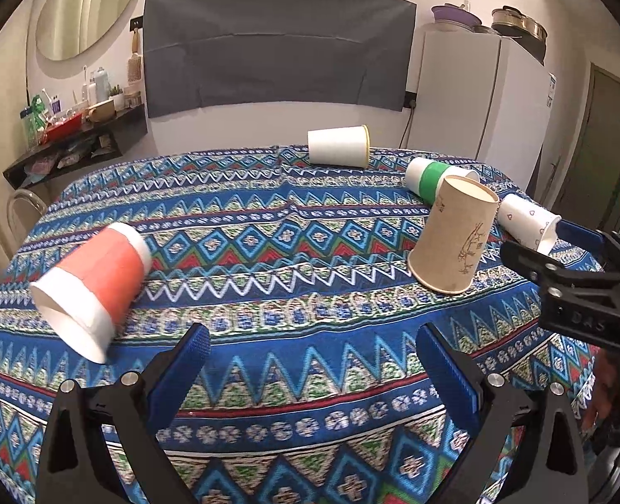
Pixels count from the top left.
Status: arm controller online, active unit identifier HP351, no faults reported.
How much distance separates the camera from pixel <350, 291>?
20.0 cm
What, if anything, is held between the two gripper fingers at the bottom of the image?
Nothing
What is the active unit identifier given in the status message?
HP351
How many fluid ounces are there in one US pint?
16 US fluid ounces
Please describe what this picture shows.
The picture shows several paper cups scattered on a table covered with a blue patterned cloth, with black robotic gripper parts at the bottom and right and a white refrigerator and a cluttered shelf in the background.
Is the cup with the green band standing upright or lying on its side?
Lying on its side
